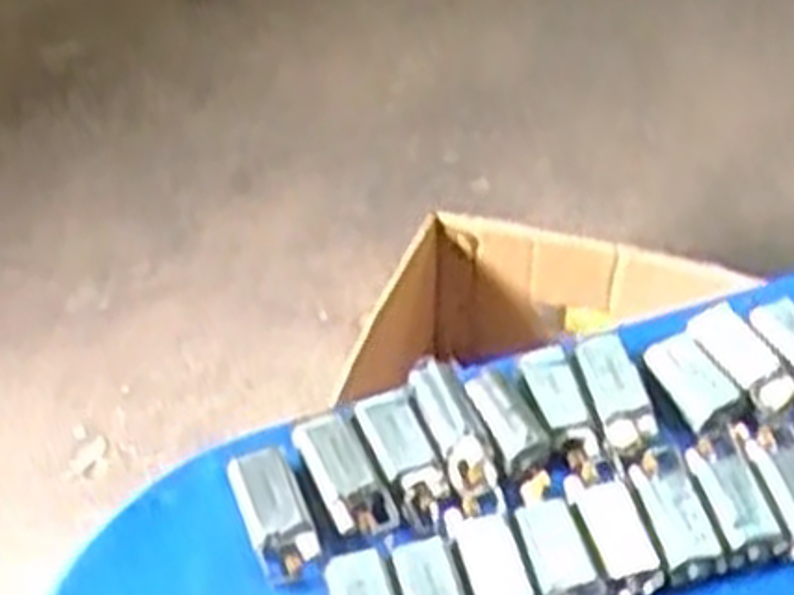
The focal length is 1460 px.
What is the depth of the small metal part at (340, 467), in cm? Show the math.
Endpoints: (316, 416), (375, 536)
Actual span: about 4.3 cm
Apparent span = sqrt((375 - 316)^2 + (536 - 416)^2) = 134 px
Distance = focal length * actual span / apparent span = 1460 * 4.3 / 134 = 46.9 cm
